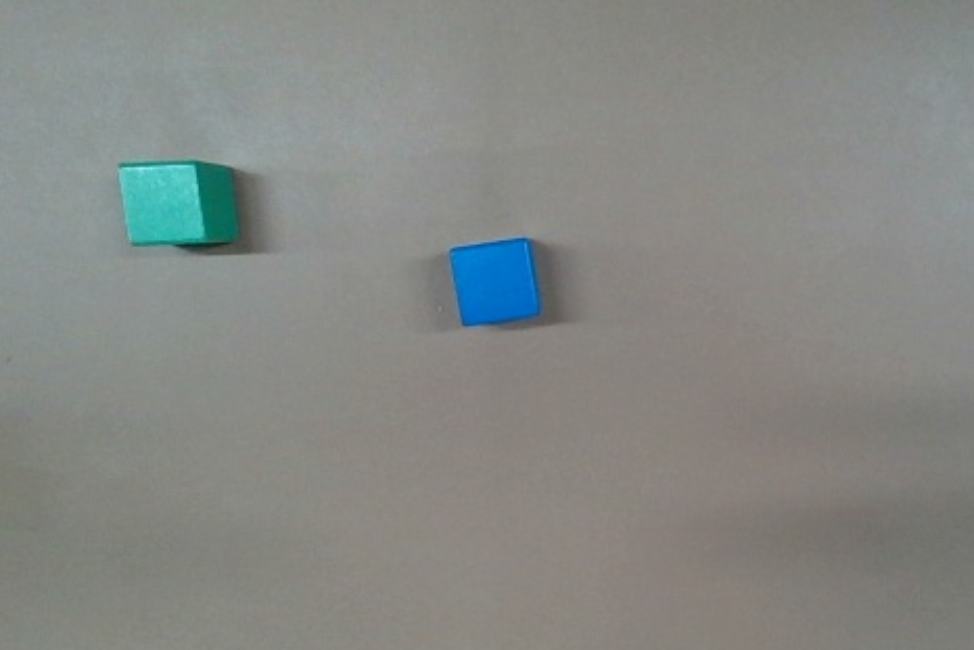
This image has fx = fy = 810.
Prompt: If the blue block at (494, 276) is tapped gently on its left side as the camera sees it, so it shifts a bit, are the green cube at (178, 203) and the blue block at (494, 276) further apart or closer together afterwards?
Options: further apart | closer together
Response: further apart

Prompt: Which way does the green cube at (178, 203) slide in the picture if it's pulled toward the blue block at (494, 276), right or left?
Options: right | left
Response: right

